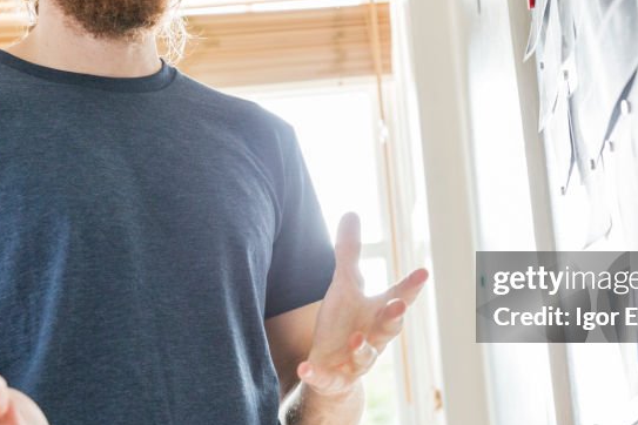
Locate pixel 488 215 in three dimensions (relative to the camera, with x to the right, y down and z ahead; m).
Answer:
(0.29, 0.00, 1.77)

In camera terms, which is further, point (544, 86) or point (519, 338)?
point (519, 338)

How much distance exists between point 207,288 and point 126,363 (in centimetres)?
12

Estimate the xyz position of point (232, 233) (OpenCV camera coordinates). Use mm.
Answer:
(-97, 23, 1189)

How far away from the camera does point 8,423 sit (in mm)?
682

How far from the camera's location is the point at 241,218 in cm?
121

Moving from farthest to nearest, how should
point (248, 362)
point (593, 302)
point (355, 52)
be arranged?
point (355, 52)
point (248, 362)
point (593, 302)

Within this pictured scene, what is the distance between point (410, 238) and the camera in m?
2.43

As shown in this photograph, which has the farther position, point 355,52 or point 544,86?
point 355,52

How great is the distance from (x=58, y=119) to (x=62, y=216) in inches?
5.3

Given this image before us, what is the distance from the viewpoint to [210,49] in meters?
2.45

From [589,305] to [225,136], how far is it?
20.4 inches

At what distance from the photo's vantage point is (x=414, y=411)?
7.75 feet

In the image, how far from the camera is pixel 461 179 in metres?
2.15

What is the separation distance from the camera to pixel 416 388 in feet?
7.64

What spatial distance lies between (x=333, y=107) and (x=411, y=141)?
0.97 ft

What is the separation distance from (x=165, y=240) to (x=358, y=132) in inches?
56.4

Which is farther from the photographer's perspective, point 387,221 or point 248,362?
point 387,221

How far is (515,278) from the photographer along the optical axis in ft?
4.13

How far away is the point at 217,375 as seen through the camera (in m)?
1.10

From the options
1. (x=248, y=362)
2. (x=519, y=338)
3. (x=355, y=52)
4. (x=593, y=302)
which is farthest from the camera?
(x=355, y=52)

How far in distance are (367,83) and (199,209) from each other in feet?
4.51

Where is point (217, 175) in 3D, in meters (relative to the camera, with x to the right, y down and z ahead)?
(-0.12, -0.04, 1.23)
